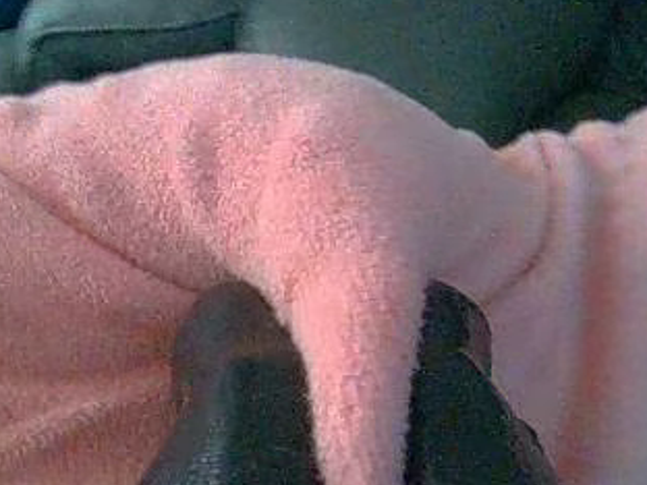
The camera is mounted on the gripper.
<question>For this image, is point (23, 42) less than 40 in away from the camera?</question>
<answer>Yep</answer>
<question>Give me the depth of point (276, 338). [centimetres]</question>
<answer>7.7</answer>
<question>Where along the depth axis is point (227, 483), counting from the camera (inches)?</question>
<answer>2.3</answer>
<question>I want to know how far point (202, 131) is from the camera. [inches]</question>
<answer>4.1</answer>
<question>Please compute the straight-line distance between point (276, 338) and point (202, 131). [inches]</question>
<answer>1.5</answer>
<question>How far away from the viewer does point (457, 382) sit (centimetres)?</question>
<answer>7.0</answer>
